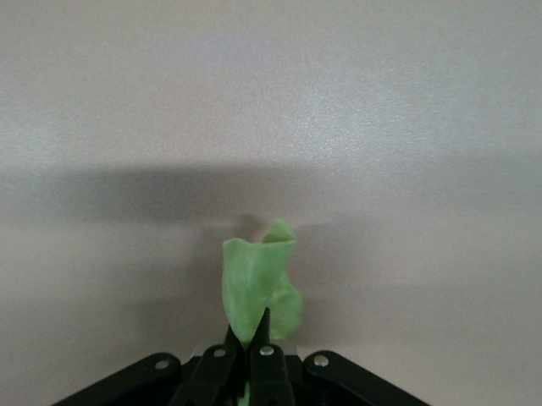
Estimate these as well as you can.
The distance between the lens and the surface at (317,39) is 16.2 cm.
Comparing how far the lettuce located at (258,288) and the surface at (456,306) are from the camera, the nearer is the lettuce located at (258,288).
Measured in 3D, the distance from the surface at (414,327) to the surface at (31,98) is 23.8 cm.
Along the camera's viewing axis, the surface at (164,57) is 16.3 cm out.
